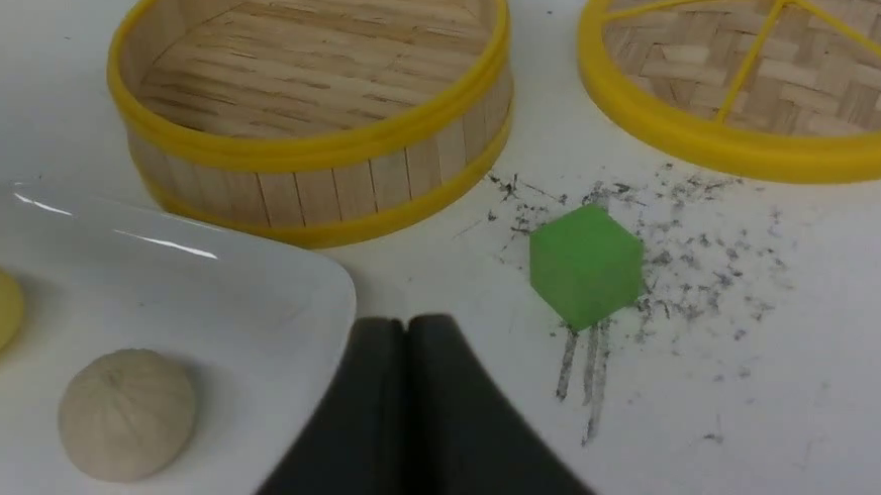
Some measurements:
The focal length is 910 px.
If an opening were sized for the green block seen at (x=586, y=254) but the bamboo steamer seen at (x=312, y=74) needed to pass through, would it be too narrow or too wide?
too narrow
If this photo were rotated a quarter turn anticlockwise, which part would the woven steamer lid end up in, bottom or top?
top
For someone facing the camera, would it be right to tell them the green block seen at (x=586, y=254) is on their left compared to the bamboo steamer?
yes
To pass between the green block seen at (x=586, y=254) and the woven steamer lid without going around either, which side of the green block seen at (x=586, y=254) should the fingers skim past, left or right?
right
